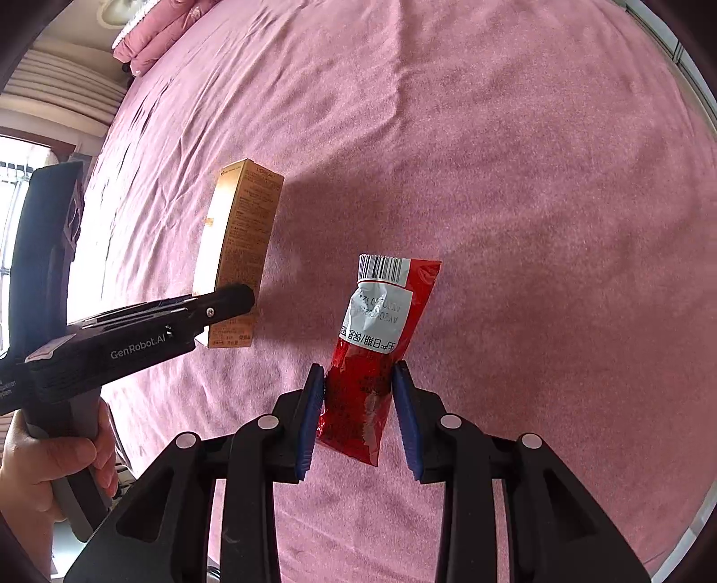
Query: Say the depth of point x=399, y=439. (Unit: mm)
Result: approx. 149 mm
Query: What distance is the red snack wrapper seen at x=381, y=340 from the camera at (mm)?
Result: approx. 112 mm
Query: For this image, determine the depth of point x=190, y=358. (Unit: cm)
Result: approx. 23.4 cm
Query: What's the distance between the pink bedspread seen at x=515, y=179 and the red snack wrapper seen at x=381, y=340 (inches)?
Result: approx. 4.8 in
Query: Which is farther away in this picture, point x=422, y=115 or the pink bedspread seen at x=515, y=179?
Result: point x=422, y=115
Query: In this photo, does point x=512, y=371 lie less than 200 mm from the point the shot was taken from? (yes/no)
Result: yes
